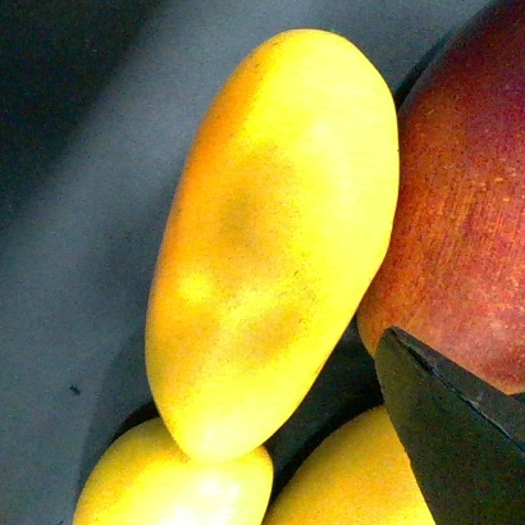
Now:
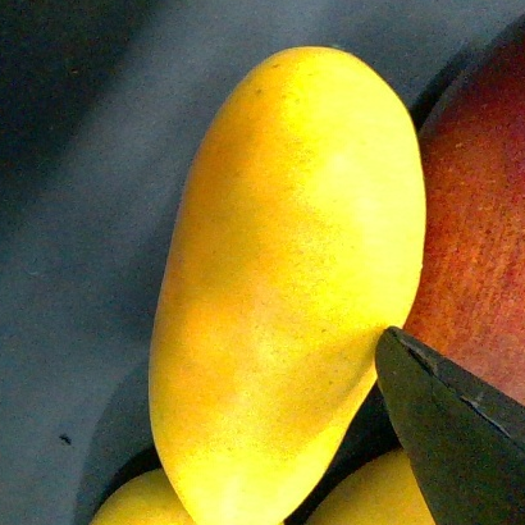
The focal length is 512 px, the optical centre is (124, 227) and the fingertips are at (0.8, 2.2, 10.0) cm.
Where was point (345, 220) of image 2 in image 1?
[321, 177]
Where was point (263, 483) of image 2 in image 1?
[241, 411]
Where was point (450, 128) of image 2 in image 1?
[423, 99]
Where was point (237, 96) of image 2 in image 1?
[236, 72]
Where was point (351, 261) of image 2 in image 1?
[326, 212]
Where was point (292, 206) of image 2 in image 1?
[276, 164]
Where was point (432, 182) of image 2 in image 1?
[407, 148]
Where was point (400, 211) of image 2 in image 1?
[374, 170]
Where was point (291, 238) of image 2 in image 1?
[273, 192]
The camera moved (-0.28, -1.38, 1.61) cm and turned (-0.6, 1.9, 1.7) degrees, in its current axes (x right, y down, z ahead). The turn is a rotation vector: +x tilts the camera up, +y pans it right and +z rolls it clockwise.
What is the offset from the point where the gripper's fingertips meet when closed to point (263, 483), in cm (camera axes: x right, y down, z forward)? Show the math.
Match in image 1: (241, 411)
Lens distortion: small
Without the rotation = (241, 411) rotated by (0.6, -1.9, -1.7) degrees = (228, 400)
Shift in y = 400 - 483 = -83 px
Pixels from centre = 400 - 227 = 173 px
Depth = (focal length × move down - pixels from centre × move ahead) / shift = (512 × (-1.38) - 173 × 1.61) / (-83) = (-706.56 - 278.53) / (-83) = -985.09 / (-83) = 11.9 cm
Right of the camera = (x - centre x) × depth / focal length = (263 - 124) × 11.9 / 512 = 3.2 cm
Down from the camera = (y - centre y) × depth / focal length = (483 - 227) × 11.9 / 512 = 6.0 cm
Offset = (right, down, depth) - fingertips = (3.2, 6.0, 11.9) - (0.8, 2.2, 10.0) = (2.4, 3.8, 1.9) cm
Between the fingers? no
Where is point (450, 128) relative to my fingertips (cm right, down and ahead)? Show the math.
Match in image 1: (423, 99)
Lens distortion: small
Without the rotation = (423, 99) rotated by (0.6, -1.9, -1.7) degrees = (398, 87)
Shift in x = 398 - 450 = -52 px
Pixels from centre = 398 - 124 = 274 px
Depth = (focal length × move right - pixels from centre × move ahead) / shift = (512 × (-0.28) - 274 × 1.61) / (-52) = (-143.36 - 441.14) / (-52) = -584.5 / (-52) = 11.2 cm
Right of the camera = (x - centre x) × depth / focal length = (450 - 124) × 11.2 / 512 = 7.1 cm
Down from the camera = (y - centre y) × depth / focal length = (128 - 227) × 11.2 / 512 = -2.2 cm
Offset = (right, down, depth) - fingertips = (7.1, -2.2, 11.2) - (0.8, 2.2, 10.0) = (6.3, -4.4, 1.2) cm
Between the fingers? no
